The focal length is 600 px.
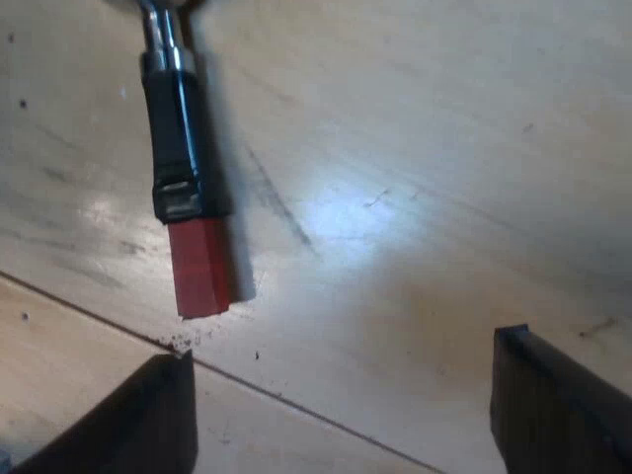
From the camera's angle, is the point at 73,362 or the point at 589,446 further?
the point at 73,362

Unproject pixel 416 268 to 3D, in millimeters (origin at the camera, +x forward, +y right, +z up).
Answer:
(282, 43, -9)

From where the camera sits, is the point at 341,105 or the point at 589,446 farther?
the point at 341,105

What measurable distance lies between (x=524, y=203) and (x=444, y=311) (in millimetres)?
60

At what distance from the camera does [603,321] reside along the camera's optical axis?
0.265 m

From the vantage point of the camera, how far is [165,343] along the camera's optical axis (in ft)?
1.018

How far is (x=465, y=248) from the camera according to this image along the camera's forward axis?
0.909 ft

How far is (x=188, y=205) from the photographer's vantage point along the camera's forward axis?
10.94 inches

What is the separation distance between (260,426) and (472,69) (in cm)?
19.8

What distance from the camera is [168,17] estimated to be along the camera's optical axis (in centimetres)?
28.6

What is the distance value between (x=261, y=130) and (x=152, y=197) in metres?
0.061

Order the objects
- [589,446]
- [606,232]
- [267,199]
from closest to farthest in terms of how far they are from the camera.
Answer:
[589,446] < [606,232] < [267,199]

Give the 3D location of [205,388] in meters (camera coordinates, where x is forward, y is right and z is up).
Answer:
(0.307, -0.060, -0.071)

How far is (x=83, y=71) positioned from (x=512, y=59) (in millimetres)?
213

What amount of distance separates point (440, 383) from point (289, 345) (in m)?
0.074

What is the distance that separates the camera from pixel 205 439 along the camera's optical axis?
0.308 m

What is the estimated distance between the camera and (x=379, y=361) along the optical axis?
0.287 metres

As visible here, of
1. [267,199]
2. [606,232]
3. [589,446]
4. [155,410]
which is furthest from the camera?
[267,199]

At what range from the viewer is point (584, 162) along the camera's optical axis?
0.871ft

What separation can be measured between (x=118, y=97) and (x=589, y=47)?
0.225 meters

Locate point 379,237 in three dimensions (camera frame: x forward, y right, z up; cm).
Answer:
(28.5, 2.6, 0.5)

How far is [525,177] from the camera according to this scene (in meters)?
0.270
